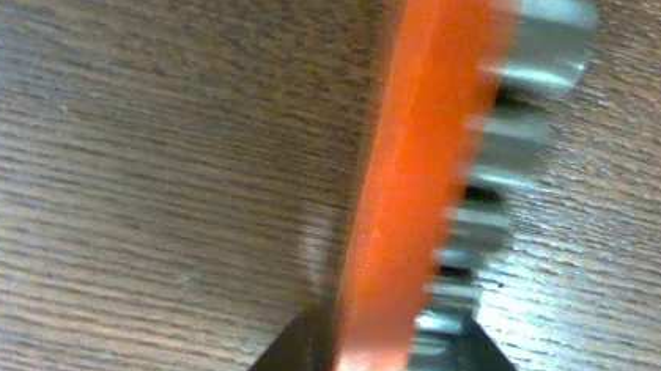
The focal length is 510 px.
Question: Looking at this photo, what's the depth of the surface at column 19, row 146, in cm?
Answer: 9

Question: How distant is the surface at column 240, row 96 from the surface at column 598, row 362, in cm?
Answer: 9

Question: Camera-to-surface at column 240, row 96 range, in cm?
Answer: 8

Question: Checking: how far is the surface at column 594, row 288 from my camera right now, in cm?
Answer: 9

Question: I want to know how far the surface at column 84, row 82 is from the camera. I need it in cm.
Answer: 8

